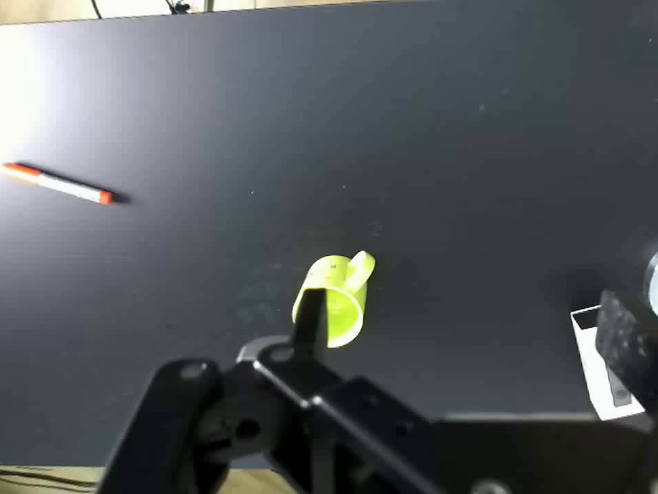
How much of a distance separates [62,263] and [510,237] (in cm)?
62.4

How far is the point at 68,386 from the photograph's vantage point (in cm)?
84.4

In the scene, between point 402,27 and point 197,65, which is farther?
point 197,65

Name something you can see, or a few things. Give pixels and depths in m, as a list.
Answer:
- black table (478,179): 0.625 m

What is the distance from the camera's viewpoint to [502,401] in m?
0.759

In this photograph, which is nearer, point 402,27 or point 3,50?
point 402,27

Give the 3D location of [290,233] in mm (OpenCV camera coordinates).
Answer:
(-50, -18, 687)

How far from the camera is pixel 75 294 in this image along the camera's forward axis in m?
0.767

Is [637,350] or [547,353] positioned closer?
[637,350]

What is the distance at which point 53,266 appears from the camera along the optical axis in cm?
75.1

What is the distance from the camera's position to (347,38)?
0.576 meters

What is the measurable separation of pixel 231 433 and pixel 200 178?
23.10 inches

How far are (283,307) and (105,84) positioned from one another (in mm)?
364

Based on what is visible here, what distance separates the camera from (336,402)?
9.1 cm

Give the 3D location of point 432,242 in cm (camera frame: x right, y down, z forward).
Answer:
(14.0, -0.6, 66.7)

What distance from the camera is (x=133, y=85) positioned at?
2.063 ft

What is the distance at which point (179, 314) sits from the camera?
0.761 meters

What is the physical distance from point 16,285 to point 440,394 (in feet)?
2.124
